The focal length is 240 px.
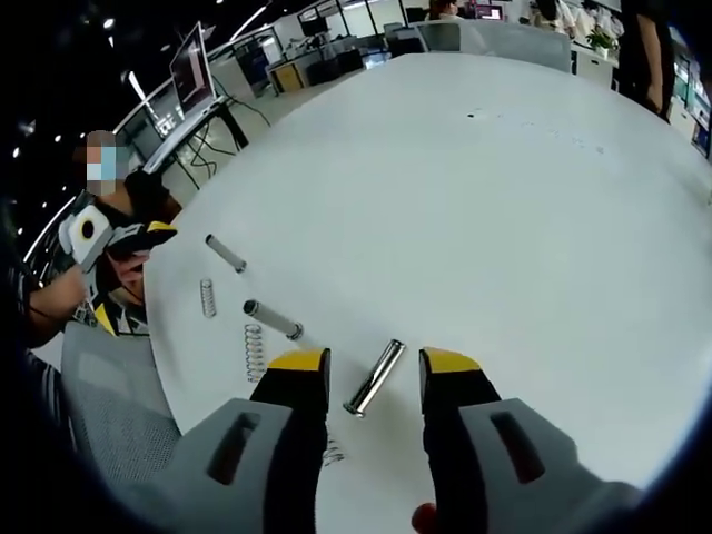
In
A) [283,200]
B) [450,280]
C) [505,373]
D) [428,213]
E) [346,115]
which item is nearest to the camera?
[505,373]

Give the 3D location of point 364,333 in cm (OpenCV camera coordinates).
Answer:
(-0.1, 5.6, 16.3)

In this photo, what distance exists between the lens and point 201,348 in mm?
191

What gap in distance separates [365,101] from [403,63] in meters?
0.460

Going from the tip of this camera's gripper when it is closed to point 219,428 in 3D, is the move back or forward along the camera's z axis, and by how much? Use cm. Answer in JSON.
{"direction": "back", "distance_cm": 8.2}

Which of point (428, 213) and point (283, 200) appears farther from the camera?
point (283, 200)

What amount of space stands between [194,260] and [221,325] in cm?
15.6

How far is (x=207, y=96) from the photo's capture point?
1.335ft

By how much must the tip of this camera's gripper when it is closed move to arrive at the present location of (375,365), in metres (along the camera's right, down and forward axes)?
(0.002, 0.010, 0.018)

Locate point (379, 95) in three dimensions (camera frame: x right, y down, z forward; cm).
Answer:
(3.5, -40.5, 49.3)

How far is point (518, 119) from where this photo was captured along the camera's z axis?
0.969 ft

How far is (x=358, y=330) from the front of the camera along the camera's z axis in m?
0.166

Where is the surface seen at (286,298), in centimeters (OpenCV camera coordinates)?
(-7.1, 3.8, 20.1)

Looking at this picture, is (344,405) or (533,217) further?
(533,217)

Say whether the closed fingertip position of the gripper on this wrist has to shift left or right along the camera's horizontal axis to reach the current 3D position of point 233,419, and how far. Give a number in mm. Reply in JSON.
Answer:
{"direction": "left", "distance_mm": 44}

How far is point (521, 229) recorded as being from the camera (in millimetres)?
176

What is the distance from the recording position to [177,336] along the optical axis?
0.211m

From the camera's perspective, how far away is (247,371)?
0.544 feet

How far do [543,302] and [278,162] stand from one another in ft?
1.432

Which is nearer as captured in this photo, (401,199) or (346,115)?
(401,199)

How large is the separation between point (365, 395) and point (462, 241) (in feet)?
0.460

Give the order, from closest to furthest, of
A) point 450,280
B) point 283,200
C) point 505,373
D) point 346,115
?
point 505,373, point 450,280, point 283,200, point 346,115

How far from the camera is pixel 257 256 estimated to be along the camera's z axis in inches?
9.73

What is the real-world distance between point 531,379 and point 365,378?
112 millimetres

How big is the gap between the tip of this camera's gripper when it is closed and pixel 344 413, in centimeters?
4.7

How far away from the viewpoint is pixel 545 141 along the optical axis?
0.244 metres

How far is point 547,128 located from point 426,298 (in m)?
0.376
